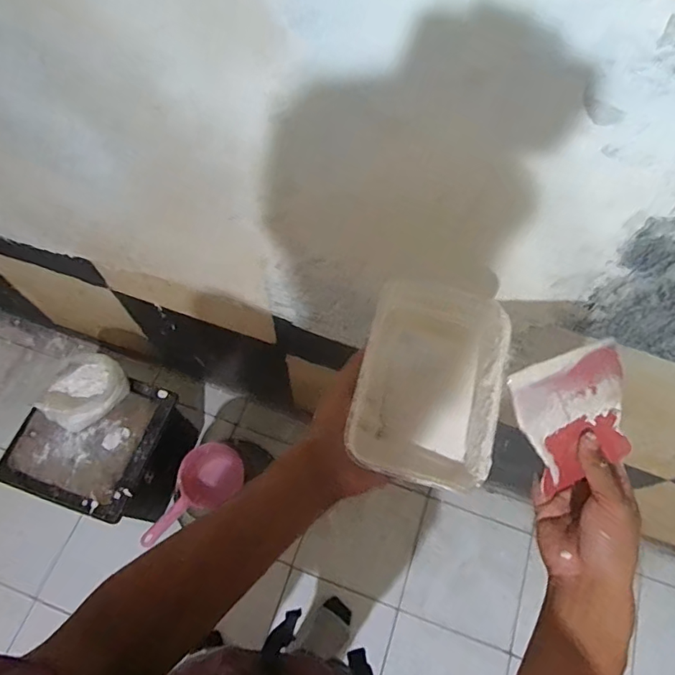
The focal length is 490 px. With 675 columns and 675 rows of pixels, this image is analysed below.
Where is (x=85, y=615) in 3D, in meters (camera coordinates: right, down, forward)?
(-0.191, 0.211, 0.376)

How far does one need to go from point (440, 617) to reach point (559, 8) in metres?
1.364

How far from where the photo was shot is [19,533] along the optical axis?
1299mm

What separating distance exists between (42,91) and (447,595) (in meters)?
1.377

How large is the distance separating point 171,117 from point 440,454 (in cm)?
44.0

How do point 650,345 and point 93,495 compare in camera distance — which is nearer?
point 650,345

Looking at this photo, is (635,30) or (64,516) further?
(64,516)

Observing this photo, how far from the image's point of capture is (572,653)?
375 millimetres

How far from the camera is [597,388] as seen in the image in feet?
1.432

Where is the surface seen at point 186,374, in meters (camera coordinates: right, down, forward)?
(-0.433, 0.106, 1.415)

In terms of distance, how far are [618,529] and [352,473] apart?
0.212 meters

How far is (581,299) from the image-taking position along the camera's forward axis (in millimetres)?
555

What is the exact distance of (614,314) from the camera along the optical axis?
563 millimetres

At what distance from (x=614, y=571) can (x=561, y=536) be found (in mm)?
44

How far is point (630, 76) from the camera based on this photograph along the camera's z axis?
1.086 feet

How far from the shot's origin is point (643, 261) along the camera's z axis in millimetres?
478

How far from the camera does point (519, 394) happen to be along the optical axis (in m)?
0.403

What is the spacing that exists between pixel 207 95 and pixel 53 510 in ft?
4.171

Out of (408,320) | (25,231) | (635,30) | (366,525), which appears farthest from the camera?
(366,525)

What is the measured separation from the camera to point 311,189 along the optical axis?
55.4 centimetres

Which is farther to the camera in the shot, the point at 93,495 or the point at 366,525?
the point at 366,525

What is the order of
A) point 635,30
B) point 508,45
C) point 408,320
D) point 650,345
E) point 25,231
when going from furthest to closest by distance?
point 25,231 → point 650,345 → point 408,320 → point 508,45 → point 635,30

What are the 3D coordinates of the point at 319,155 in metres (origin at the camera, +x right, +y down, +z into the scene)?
(-0.018, -0.188, 0.509)
